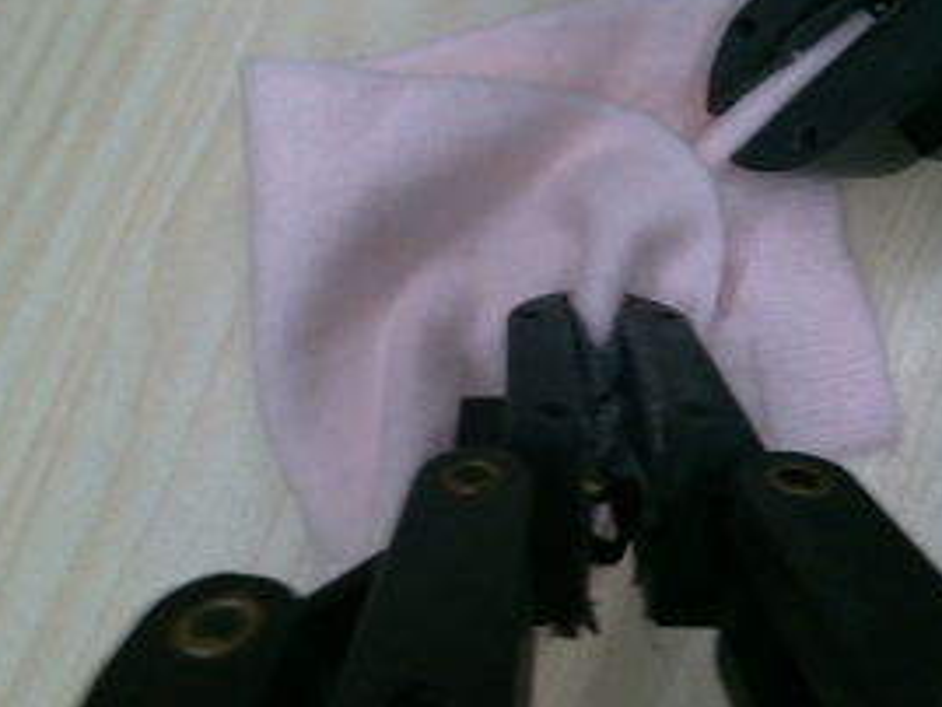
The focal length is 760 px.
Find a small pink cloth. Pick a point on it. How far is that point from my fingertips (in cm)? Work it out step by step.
Where the fingertips would meet: pixel (590, 372), depth ≈ 11.4 cm
Small pink cloth: pixel (492, 169), depth ≈ 9.7 cm
Ahead = object depth - fingertip depth = 9.7 - 11.4 = -1.7 cm
Right of the fingertips ≈ -1.4 cm
Down from the fingertips ≈ -2.7 cm
Distance = sqrt(ahead^2 + right^2 + down^2) = sqrt((-1.7)^2 + (-1.4)^2 + (-2.7)^2) = 3.5 cm
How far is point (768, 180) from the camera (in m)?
0.11
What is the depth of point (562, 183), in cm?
10.0
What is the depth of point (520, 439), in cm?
7.1
